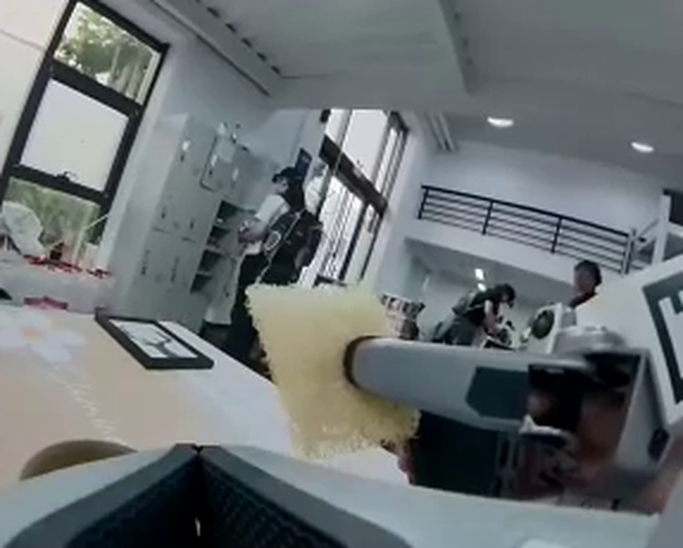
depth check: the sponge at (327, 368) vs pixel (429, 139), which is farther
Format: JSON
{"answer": "pixel (429, 139)"}
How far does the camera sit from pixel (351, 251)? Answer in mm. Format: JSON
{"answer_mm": 5121}
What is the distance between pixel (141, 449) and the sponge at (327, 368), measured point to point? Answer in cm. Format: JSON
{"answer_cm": 26.5}
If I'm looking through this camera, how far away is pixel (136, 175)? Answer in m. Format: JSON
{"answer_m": 2.561}
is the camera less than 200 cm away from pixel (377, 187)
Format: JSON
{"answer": false}
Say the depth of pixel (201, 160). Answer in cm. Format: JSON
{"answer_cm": 265.0}
